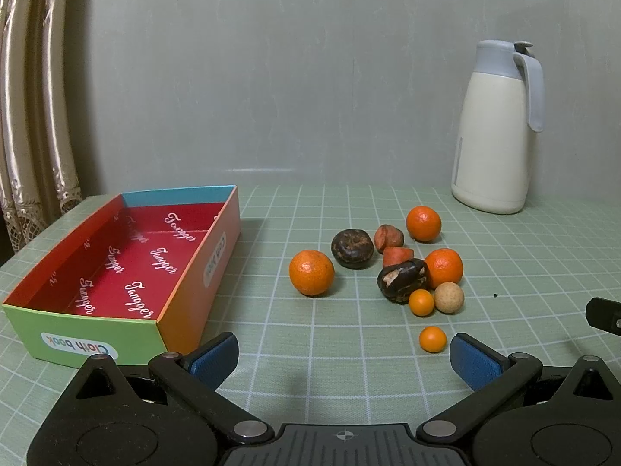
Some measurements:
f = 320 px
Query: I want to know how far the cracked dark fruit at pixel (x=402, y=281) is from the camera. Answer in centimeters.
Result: 25.0 centimeters.
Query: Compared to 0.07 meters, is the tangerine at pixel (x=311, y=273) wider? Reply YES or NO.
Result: NO.
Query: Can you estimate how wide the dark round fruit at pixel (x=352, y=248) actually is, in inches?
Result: 1.6 inches.
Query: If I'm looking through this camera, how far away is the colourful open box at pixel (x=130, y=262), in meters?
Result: 0.300 meters.
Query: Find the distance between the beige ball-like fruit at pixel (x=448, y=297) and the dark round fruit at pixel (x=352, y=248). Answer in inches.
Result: 4.1 inches.
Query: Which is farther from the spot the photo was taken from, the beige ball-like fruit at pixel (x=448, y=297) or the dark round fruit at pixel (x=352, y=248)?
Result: The dark round fruit.
